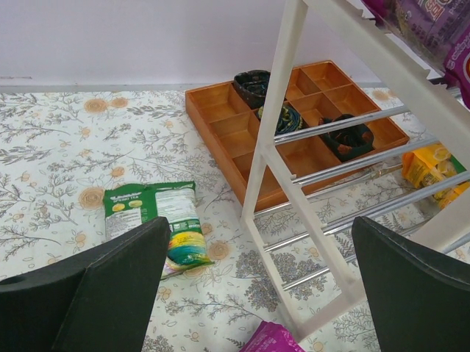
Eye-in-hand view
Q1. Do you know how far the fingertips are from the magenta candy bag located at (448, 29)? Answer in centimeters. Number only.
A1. 12.1

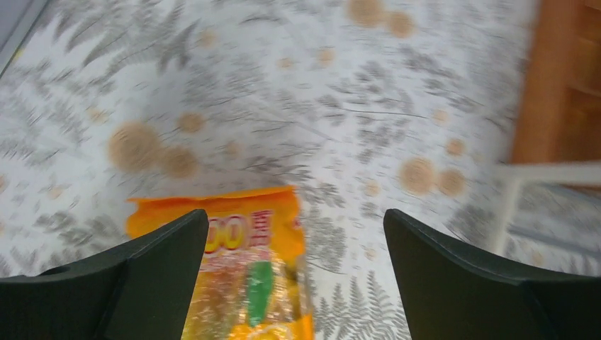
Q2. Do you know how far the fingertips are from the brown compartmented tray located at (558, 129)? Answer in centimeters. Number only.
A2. 29.5

